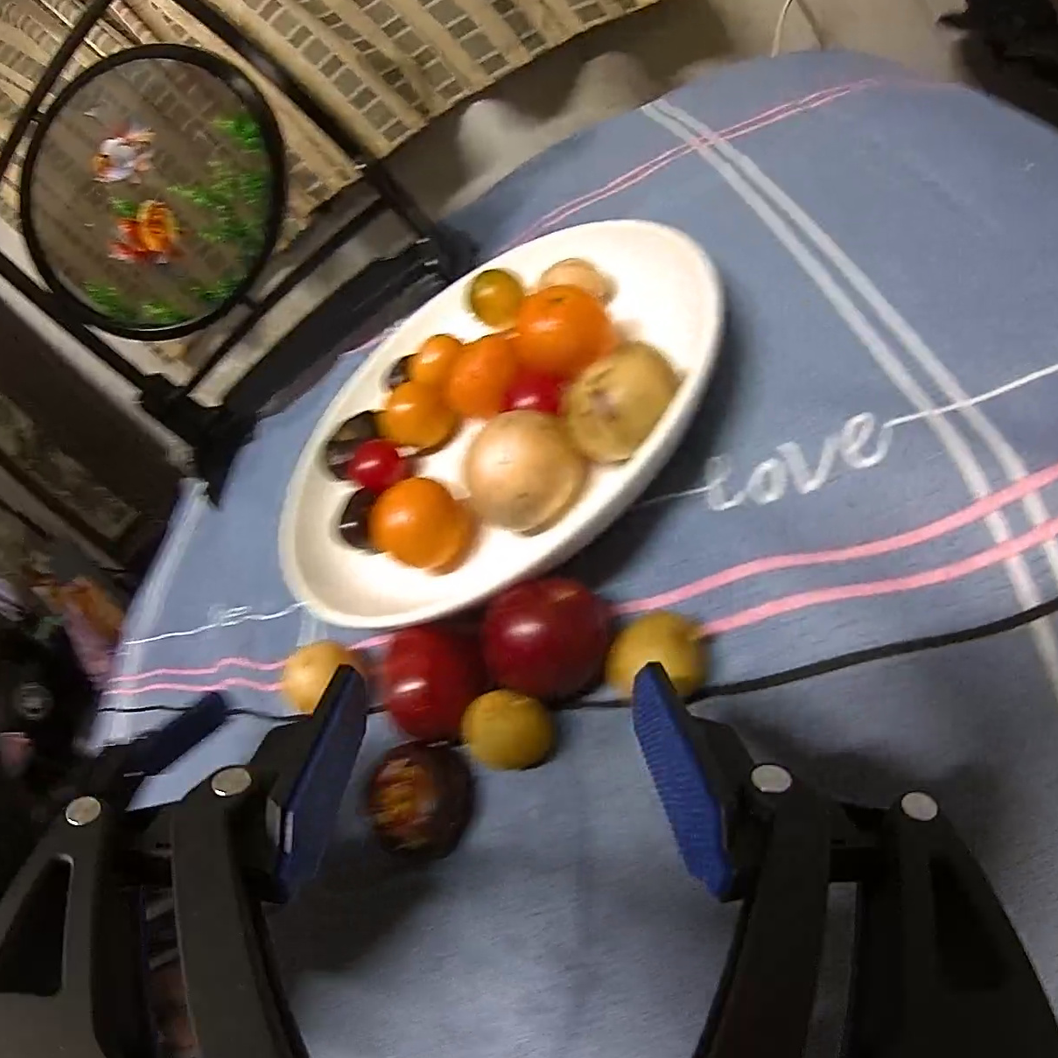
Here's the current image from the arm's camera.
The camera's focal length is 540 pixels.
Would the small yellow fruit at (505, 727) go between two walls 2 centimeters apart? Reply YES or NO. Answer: NO
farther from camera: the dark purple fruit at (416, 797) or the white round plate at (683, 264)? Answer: the white round plate
